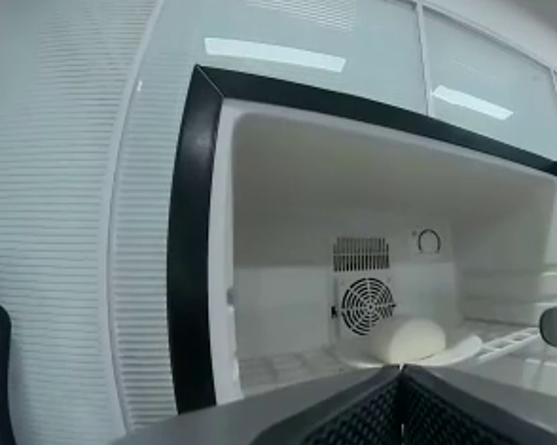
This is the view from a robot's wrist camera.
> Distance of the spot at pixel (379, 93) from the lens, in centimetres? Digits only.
99.5
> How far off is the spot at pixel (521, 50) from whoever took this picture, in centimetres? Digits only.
115.9
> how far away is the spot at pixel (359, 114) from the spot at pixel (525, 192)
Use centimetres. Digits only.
25.0
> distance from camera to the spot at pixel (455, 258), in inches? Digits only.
15.6
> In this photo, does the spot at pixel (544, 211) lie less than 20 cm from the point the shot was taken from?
no
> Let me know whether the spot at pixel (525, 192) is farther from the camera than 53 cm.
no
